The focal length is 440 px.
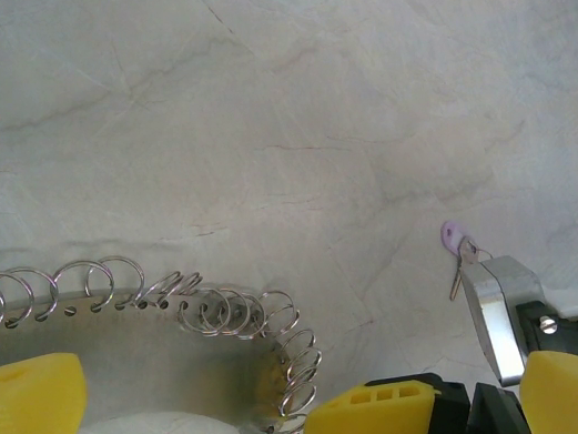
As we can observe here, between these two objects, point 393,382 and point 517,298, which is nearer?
point 517,298

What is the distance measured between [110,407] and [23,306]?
2.12 inches

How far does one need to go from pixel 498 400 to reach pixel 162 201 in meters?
0.174

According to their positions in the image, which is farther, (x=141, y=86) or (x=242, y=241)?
(x=242, y=241)

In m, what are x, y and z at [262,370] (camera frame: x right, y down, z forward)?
(-0.014, 0.078, 0.224)

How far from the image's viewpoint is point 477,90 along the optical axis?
0.384 metres

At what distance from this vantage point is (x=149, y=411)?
7.43 inches

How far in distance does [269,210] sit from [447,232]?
0.166 m

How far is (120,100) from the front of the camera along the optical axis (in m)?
0.194

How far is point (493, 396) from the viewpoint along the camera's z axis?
0.191m

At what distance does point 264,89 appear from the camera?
9.52 inches

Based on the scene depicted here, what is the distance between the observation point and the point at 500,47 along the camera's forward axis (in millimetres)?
421

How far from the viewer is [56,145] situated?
0.176 m

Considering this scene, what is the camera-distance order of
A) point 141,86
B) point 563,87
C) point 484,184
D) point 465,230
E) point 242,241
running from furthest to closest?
point 563,87 → point 484,184 → point 465,230 → point 242,241 → point 141,86

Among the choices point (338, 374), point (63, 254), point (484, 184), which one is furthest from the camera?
point (484, 184)

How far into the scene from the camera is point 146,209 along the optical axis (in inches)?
7.73

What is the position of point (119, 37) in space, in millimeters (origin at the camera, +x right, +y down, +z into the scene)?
(-77, -81, 196)

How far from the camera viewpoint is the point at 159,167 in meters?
0.201

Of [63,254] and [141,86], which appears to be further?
[141,86]

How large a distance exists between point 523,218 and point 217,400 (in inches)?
13.49

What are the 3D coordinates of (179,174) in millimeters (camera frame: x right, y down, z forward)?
(-52, -20, 207)

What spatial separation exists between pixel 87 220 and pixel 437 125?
267mm

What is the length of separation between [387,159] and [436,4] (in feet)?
0.522
